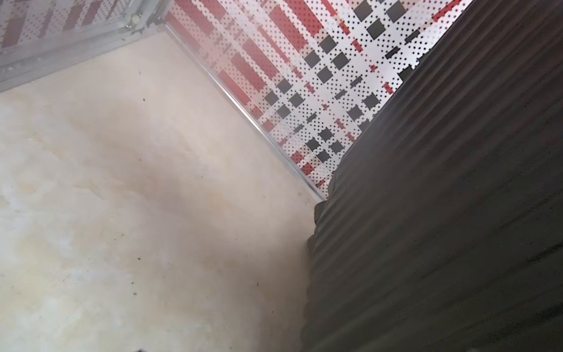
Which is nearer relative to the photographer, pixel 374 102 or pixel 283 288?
pixel 283 288

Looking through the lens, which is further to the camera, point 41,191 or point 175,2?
point 175,2

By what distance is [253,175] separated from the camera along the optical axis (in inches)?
19.62

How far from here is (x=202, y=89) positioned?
510mm

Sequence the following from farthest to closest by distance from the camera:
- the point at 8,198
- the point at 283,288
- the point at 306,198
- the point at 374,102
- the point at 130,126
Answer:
the point at 306,198
the point at 374,102
the point at 283,288
the point at 130,126
the point at 8,198

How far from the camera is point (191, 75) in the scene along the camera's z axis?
509 millimetres

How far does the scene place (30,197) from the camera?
0.939 feet

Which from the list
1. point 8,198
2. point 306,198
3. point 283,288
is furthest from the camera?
point 306,198

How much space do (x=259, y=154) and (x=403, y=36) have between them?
0.893 feet

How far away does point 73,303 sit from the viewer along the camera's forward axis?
0.888 feet

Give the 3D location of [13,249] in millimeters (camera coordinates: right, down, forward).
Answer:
(-206, 54, 262)

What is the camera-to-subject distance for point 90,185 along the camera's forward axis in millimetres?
326

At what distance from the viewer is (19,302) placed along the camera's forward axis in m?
0.249

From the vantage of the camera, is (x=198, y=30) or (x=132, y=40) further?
(x=198, y=30)

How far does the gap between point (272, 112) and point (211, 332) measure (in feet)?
1.200

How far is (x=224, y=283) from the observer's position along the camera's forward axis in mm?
371

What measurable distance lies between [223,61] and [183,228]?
30.3 centimetres

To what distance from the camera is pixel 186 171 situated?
0.412 metres

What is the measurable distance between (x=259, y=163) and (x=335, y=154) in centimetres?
15.9

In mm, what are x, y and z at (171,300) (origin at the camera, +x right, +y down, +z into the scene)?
(-107, 116, 323)

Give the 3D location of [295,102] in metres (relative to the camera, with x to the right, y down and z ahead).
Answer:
(0.026, -0.119, 0.565)

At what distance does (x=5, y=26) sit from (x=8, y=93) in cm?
8.4

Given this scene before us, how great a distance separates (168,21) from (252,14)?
14.0 centimetres
